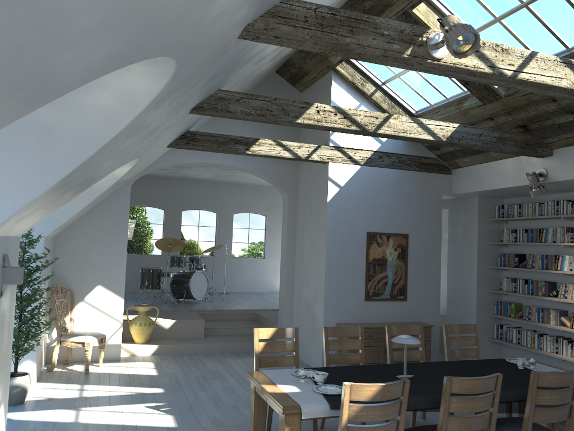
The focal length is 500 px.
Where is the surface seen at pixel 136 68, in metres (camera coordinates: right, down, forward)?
(-0.80, -0.78, 2.65)

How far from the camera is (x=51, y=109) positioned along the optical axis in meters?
2.96

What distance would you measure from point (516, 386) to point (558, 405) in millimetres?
397

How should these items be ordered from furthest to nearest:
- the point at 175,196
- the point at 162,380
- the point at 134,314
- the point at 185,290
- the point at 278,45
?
1. the point at 175,196
2. the point at 185,290
3. the point at 134,314
4. the point at 162,380
5. the point at 278,45

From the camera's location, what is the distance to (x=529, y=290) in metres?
7.64

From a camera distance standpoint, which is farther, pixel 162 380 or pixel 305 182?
pixel 305 182

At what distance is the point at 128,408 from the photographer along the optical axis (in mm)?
5372

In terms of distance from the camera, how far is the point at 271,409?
4.35 meters

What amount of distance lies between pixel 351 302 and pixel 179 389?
2.76 metres

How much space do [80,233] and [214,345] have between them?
110 inches

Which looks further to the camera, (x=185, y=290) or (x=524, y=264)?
(x=185, y=290)

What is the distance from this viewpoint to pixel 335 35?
3.11 metres

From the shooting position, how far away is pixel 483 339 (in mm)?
8225

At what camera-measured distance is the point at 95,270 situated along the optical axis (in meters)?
7.43

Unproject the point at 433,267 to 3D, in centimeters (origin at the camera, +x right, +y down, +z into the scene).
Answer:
(234, 84, 795)

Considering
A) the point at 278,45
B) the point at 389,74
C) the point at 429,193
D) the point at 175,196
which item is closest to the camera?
the point at 278,45

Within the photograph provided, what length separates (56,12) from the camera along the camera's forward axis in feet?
3.77

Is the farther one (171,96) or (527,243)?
(527,243)

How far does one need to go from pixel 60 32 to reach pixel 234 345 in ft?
24.9

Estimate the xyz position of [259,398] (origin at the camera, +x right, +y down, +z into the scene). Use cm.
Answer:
(-23, 151, 413)

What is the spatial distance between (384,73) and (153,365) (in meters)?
5.48

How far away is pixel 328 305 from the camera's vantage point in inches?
288

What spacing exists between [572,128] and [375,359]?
12.9ft
